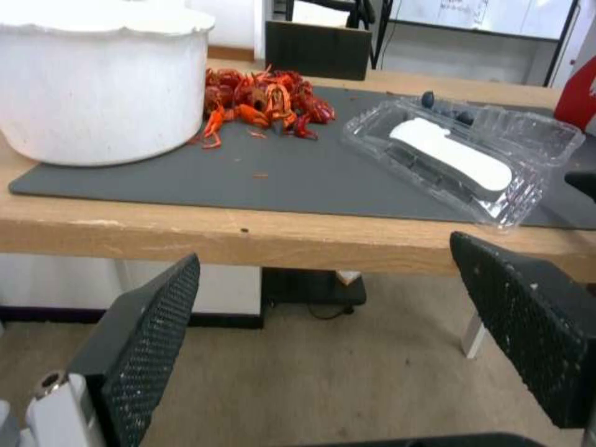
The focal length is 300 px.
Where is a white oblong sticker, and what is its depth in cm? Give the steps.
Location: (450, 152)
Opposite edges: (400, 124), (510, 182)
Apparent size = √((510 - 400)² + (182 - 124)²) = 124 px
True size ≈ 12.2 cm
Distance = focal length × true size / apparent size = 300 × 12.2 / 124 = 29.5 cm
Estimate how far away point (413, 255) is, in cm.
23.1
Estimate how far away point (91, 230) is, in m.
0.212
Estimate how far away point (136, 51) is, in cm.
23.7
